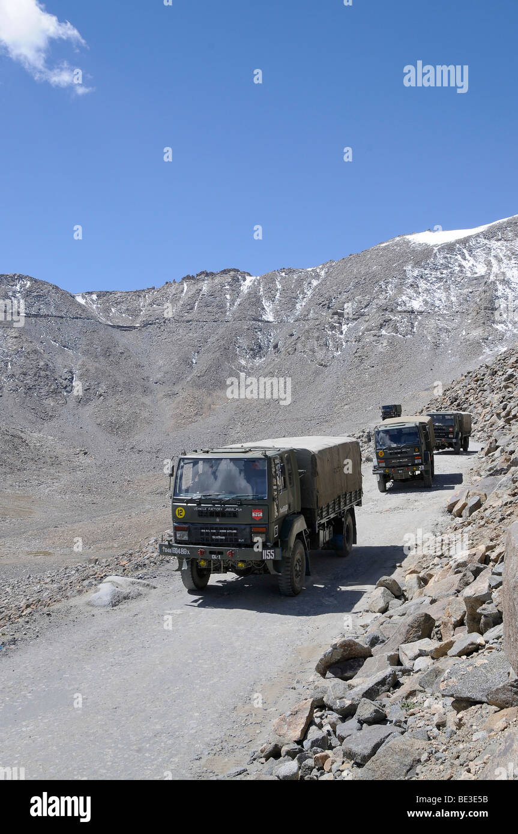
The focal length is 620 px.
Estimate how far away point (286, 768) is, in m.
5.352
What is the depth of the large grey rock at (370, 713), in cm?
587.9
